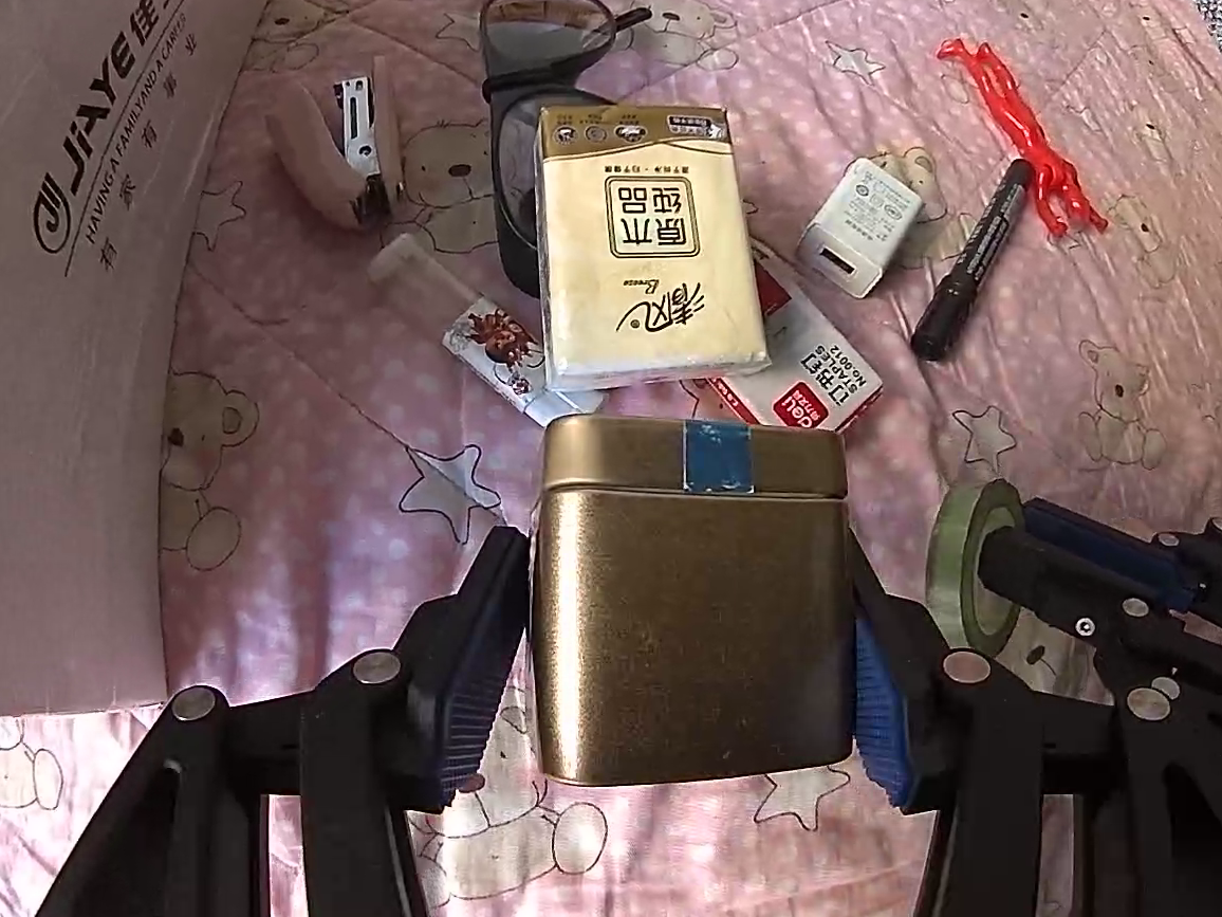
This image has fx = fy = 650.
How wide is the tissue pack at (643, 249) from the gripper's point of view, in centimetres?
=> Around 5.4 cm.
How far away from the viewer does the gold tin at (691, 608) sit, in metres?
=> Around 0.084 m.
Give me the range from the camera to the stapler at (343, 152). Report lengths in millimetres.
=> Around 181 mm.
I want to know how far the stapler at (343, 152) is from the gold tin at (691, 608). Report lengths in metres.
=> Around 0.178 m.
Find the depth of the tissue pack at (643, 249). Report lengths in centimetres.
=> Around 16.1 cm.
